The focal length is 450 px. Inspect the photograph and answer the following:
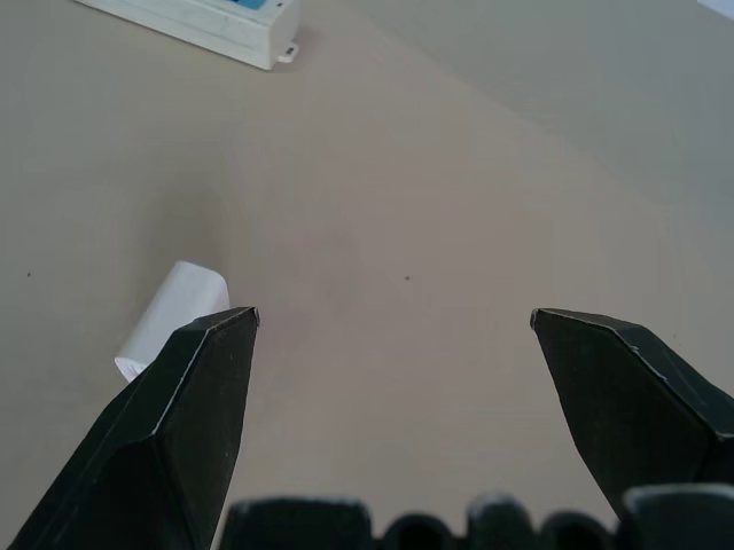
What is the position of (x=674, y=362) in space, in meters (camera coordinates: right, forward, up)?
(0.048, 0.069, -0.013)

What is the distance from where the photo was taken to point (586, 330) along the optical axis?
0.083 metres

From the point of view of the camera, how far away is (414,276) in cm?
25.8

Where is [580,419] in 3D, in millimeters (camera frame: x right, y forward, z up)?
(41, 85, -27)

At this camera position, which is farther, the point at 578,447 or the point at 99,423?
the point at 578,447

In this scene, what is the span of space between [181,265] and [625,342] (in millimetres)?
168

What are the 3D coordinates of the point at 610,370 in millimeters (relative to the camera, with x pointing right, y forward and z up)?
(42, 76, -16)

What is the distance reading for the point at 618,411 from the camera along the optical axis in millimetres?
74

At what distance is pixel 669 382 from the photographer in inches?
2.55

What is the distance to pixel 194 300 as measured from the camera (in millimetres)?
186

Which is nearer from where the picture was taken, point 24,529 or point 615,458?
point 24,529

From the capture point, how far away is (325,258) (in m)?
0.249

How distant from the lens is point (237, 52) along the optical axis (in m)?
0.313

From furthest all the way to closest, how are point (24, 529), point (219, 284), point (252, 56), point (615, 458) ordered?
point (252, 56), point (219, 284), point (615, 458), point (24, 529)

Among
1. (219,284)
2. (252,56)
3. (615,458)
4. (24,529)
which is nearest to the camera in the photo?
(24,529)

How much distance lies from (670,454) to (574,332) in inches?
1.10

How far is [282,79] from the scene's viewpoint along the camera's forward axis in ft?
1.049

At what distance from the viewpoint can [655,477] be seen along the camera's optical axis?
6.6 cm

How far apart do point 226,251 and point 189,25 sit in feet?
0.595

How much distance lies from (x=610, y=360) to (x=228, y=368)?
0.218ft

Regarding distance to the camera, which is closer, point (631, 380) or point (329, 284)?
point (631, 380)

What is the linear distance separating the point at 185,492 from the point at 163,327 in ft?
0.415

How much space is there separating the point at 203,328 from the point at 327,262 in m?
0.171
